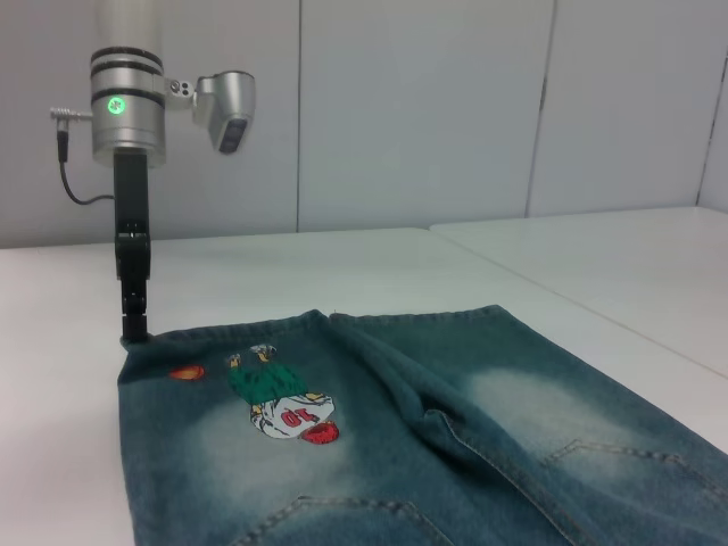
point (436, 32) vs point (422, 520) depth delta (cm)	55
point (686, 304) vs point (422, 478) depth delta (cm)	33
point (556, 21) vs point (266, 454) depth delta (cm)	56
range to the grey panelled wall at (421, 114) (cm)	99
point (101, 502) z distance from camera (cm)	41
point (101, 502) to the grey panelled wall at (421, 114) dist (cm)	73
